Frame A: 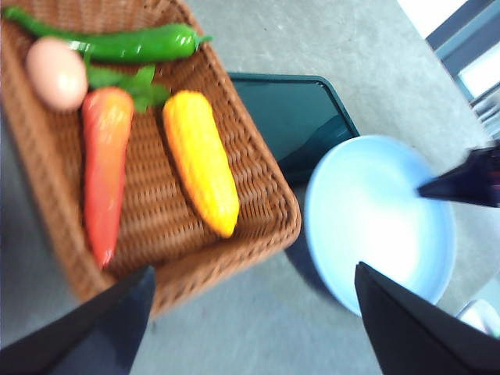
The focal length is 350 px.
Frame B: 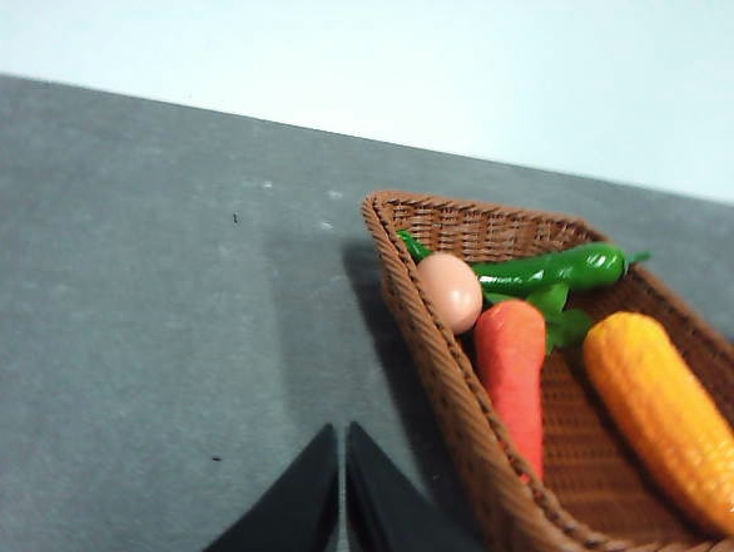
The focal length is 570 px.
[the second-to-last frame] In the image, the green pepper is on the left.
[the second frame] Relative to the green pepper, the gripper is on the left.
